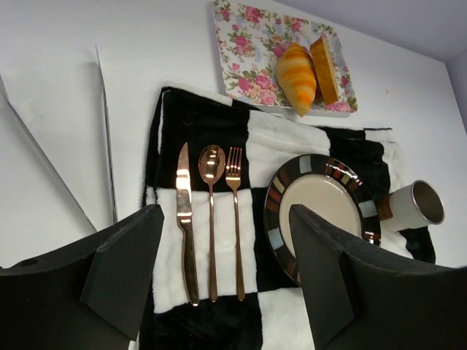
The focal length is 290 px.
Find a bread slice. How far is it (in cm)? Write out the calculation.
Location: (318, 49)
Edges: (317, 41), (333, 103)
Apparent size = sqrt((333 - 317)^2 + (103 - 41)^2) = 64 px
Physical size: about 11.1 cm
Depth = focal length * physical size / apparent size = 290 * 11.1 / 64 = 50.3 cm
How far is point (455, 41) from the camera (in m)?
0.749
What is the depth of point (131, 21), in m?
0.446
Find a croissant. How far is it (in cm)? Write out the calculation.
Location: (294, 67)
Edges: (279, 83), (314, 76)
Apparent size = sqrt((314 - 279)^2 + (83 - 76)^2) = 36 px
Physical size: about 6.3 cm
Depth = focal length * physical size / apparent size = 290 * 6.3 / 36 = 50.8 cm
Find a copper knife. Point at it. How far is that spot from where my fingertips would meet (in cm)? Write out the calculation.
Where the fingertips would meet: pixel (224, 210), depth: about 14.9 cm
Copper knife: pixel (184, 187), depth: about 38.6 cm
Ahead = object depth - fingertip depth = 38.6 - 14.9 = 23.7 cm
Right of the fingertips: about -6.3 cm
Down from the fingertips: about -0.5 cm
Total distance = sqrt(ahead^2 + right^2 + down^2) = sqrt(23.7^2 + (-6.3)^2 + (-0.5)^2) = 24.5 cm
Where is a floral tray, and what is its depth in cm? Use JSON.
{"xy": [255, 36], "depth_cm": 54.2}
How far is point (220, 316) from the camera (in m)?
0.361
